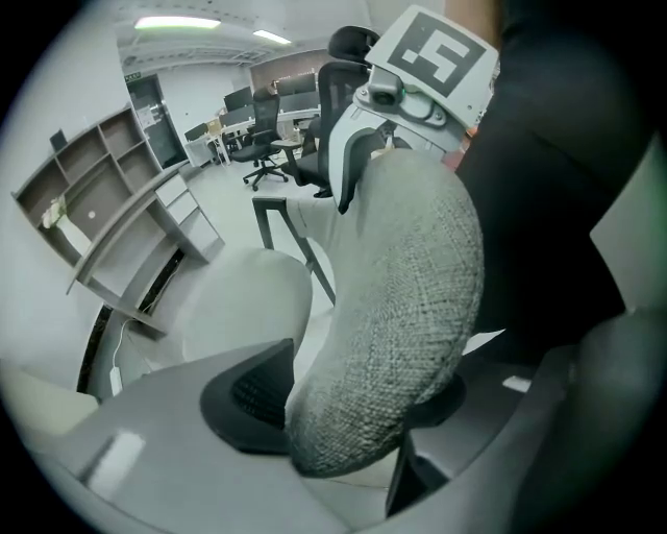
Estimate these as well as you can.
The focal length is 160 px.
Of the two, the point at (195, 203) and the point at (199, 266), the farther is the point at (199, 266).
The point at (269, 175) appears at a camera distance of 1.991 m.
Along the camera's viewing axis, the point at (220, 185) is 2.065 m out.
The point at (227, 197) sits 1.767 m from the camera.
